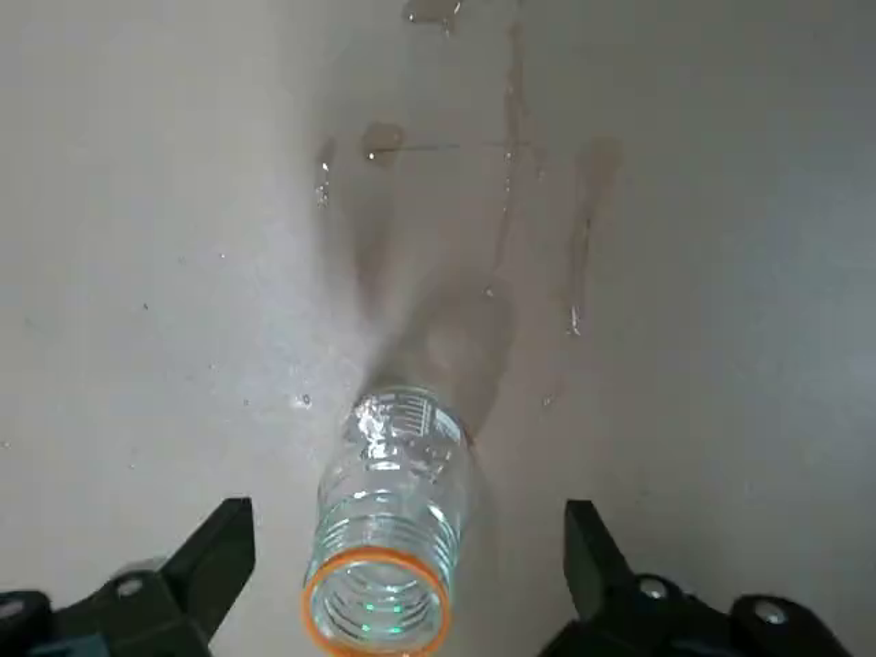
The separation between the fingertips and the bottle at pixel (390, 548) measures 1.3 cm.
